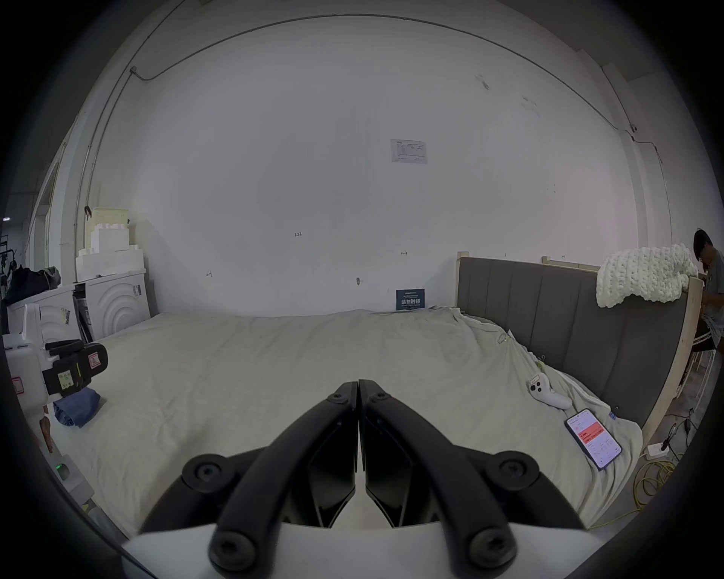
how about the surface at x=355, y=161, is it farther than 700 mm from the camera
Yes
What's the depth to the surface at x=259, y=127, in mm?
Approx. 1010 mm
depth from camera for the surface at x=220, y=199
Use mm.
Approx. 1088 mm
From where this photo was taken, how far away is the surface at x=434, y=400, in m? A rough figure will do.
Approx. 0.44 m
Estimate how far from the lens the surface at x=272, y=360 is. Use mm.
Approx. 638 mm
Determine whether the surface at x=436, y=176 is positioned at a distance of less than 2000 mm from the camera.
Yes
